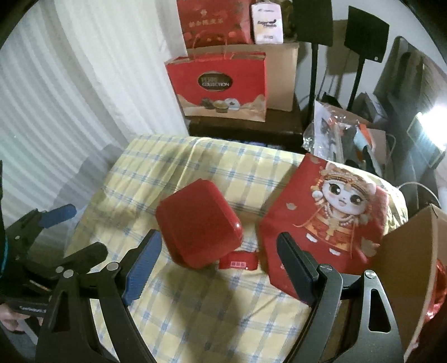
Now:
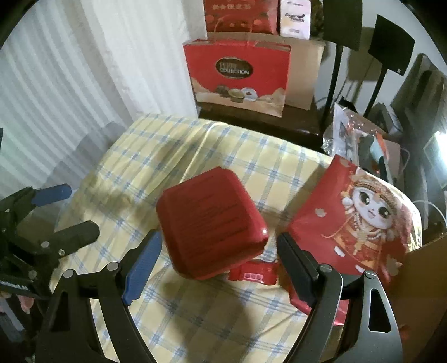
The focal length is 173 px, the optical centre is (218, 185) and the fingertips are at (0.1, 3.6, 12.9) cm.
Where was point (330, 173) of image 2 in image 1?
[301, 171]
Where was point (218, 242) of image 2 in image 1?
[205, 239]
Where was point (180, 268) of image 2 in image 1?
[179, 262]
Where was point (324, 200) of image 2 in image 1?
[294, 195]
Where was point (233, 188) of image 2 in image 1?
[211, 194]
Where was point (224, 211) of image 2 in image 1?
[208, 213]
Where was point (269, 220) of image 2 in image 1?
[248, 217]
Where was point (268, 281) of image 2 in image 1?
[251, 267]
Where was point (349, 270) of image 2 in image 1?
[323, 254]
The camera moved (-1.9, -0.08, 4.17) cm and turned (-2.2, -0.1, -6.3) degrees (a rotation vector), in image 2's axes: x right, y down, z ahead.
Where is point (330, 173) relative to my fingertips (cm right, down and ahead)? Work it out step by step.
Match in image 1: (301, 171)
Lens distortion: too large to triangulate
Depth ≈ 17.5 cm
Right of the camera ≈ 13.4 cm
Down from the camera ≈ -1.5 cm
From the fingertips = (right, down, depth) − fingertips = (13.4, -1.5, 17.5) − (0.1, 3.6, 12.9) = (13.3, -5.1, 4.6) cm
Between the fingers? no
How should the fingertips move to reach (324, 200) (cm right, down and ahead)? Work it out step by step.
Match in image 1: (294, 195)
Lens distortion: too large to triangulate
Depth ≈ 15.9 cm
Right of the camera ≈ 11.2 cm
Down from the camera ≈ 1.5 cm
From the fingertips = (right, down, depth) − fingertips = (11.2, 1.5, 15.9) − (0.1, 3.6, 12.9) = (11.1, -2.1, 3.0) cm
Between the fingers? no
